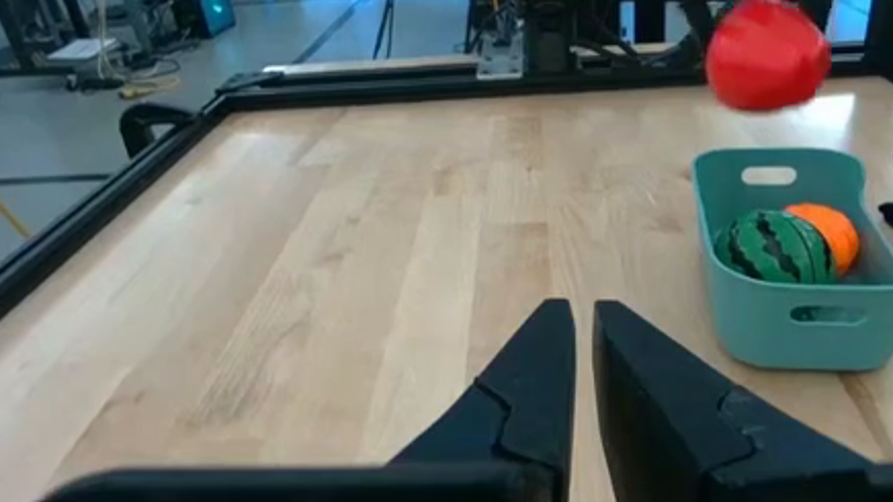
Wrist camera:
[INFO] estimated depth of the round red toy fruit at column 769, row 52 (cm): 32.2
[INFO] true width of the round red toy fruit at column 769, row 52 (cm): 5.6
